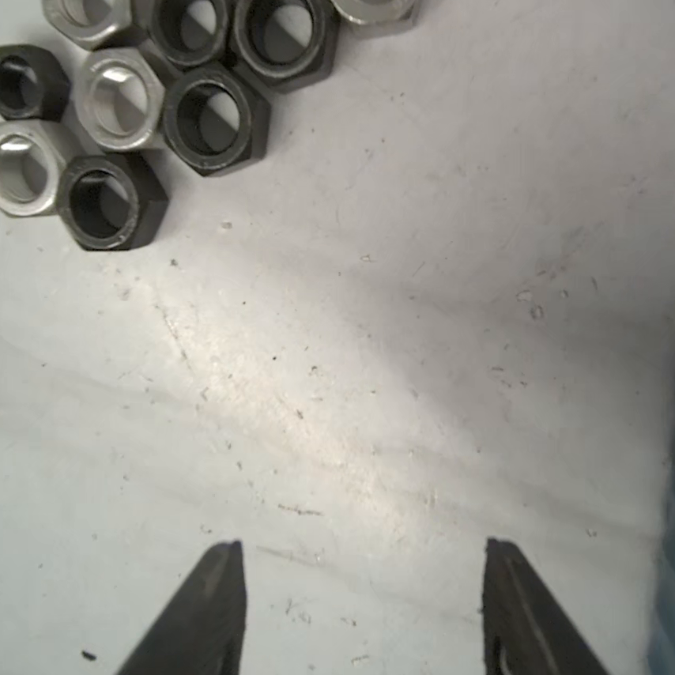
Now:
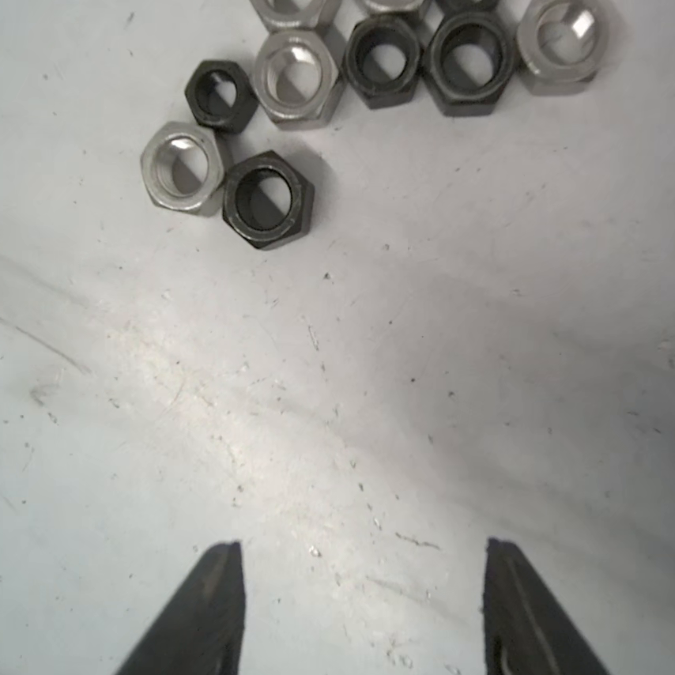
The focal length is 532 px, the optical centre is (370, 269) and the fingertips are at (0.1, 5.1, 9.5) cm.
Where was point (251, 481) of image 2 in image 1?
[134, 470]
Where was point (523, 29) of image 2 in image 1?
out of view
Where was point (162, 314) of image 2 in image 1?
[19, 318]
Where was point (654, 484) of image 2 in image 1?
[525, 435]
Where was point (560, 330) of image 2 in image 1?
[416, 293]
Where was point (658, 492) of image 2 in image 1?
[530, 443]
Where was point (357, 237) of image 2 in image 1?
[198, 218]
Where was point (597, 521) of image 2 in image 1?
[471, 475]
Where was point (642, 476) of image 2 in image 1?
[512, 428]
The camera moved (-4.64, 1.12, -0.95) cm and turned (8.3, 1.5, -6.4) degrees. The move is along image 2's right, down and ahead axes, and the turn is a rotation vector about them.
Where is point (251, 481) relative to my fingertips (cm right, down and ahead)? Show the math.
In image 1: (134, 470)
Lens distortion: small
Without the rotation = (134, 470) rotated by (-8.3, -1.5, 6.4) degrees = (74, 535)
Parallax in x = 74 - 251 = -177 px
Pixels from centre = 74 - 370 = -296 px
Depth = (focal length * move right - pixels from centre * move ahead) / parallax = (532 * (-4.64) - (-296) * (-0.95)) / (-177) = (-2468.48 - 281.2) / (-177) = -2749.68 / (-177) = 15.5 cm
Right of the camera: about -3.5 cm
Down from the camera: about 5.8 cm
From the fingertips = (right, down, depth) - fingertips = (-3.5, 5.8, 15.5) - (0.1, 5.1, 9.5) = (-3.6, 0.7, 6.0) cm
Between the fingers? no
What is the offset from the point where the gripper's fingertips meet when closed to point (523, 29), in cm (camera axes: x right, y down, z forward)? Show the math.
In image 1: out of view, so can't triangulate
Depth: about 13.9 cm
Right of the camera: about 4.0 cm
Down from the camera: about -5.9 cm
From the fingertips = (right, down, depth) - fingertips = (4.0, -5.9, 13.9) - (0.1, 5.1, 9.5) = (3.9, -11.0, 4.4) cm
Between the fingers? no
